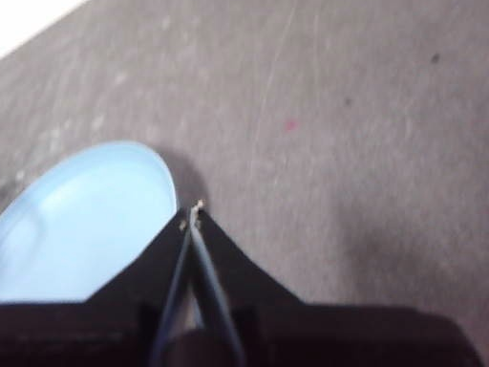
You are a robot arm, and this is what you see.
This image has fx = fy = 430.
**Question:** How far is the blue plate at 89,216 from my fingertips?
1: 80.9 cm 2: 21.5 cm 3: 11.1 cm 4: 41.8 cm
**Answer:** 2

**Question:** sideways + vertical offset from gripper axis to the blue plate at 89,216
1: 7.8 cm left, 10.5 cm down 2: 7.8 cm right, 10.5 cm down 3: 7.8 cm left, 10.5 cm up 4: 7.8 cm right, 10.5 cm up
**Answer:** 1

